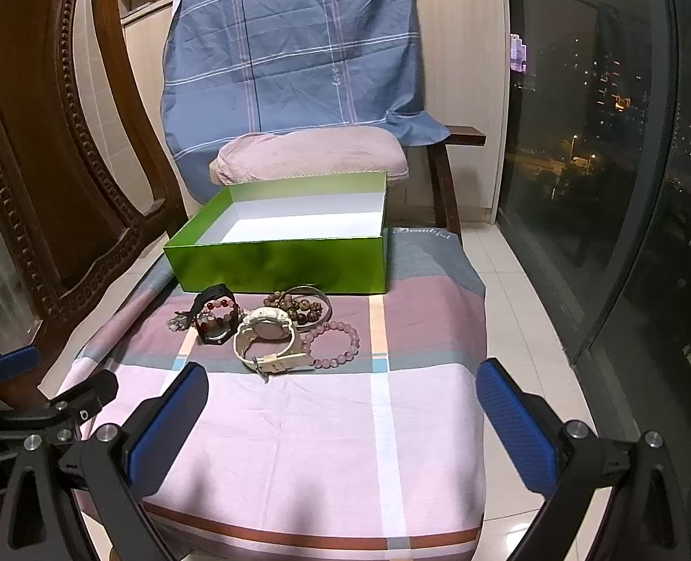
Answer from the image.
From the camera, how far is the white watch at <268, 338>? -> It's 0.311 metres away.
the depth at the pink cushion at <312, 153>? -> Maybe 0.570 metres.
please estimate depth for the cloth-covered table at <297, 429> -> I'd estimate 0.236 metres.
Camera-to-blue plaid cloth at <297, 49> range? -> Looks like 0.878 metres.
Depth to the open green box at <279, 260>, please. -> It's 0.343 metres away.
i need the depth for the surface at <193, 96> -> The depth is 0.914 metres.
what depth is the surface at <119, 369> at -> That's 0.289 metres.
